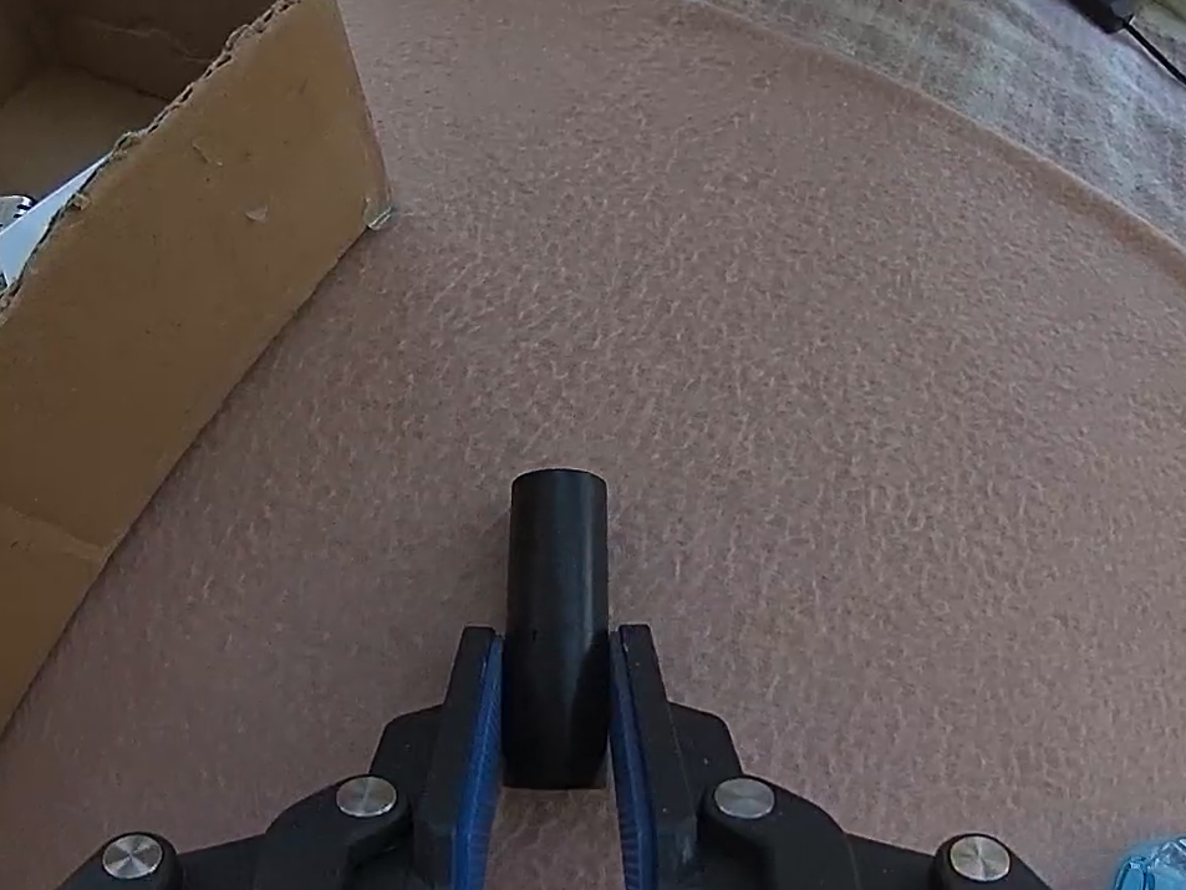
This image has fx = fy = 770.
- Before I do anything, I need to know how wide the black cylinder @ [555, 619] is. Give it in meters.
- around 0.016m
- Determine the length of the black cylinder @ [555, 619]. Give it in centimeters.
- around 5.2cm
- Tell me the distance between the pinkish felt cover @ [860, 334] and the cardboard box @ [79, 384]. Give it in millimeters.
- around 148mm
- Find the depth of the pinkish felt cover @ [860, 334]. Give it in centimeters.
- around 15.2cm
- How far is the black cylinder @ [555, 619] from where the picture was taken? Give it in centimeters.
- around 11.8cm
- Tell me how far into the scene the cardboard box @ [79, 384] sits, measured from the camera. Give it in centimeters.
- around 10.3cm
